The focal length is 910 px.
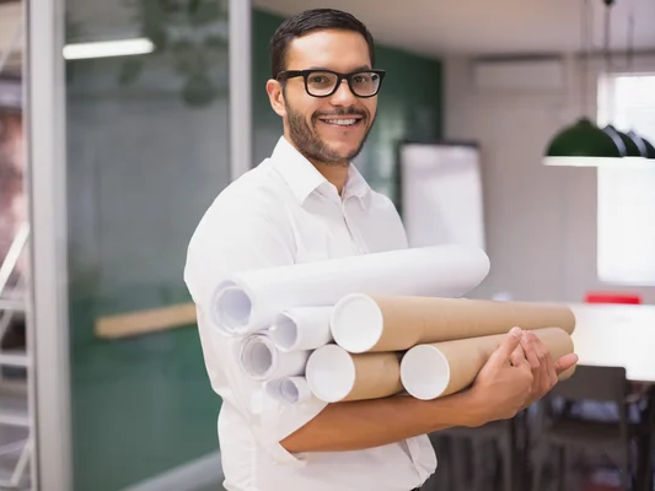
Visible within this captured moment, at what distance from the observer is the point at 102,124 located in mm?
3708

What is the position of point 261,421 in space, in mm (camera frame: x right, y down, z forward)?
(-81, 216, 1109)

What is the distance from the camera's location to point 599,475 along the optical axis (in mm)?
4937

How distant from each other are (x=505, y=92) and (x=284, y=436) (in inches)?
312

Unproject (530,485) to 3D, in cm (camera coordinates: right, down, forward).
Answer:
(100, 119, 448)

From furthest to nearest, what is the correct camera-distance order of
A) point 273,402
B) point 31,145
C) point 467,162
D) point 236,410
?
point 467,162, point 31,145, point 236,410, point 273,402

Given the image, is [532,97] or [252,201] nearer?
[252,201]

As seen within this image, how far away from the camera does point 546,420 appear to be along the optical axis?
393cm

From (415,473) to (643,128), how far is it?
24.4 ft

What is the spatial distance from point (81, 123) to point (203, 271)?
262 cm

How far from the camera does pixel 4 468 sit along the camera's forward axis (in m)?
4.49

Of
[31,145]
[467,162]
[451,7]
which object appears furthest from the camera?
[467,162]

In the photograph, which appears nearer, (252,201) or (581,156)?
(252,201)

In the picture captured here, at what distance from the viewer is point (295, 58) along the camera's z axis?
1.23 meters

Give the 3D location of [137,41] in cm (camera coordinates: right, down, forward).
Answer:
(-82, -88, 389)

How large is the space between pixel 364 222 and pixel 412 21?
558cm

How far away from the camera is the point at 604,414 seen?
19.3 ft

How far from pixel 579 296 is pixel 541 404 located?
179 inches

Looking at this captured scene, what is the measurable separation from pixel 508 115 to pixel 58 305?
604 cm

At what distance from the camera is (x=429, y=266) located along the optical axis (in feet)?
3.82

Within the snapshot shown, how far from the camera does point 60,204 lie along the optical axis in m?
3.51

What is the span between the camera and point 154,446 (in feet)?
13.5

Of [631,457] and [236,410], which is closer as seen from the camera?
[236,410]
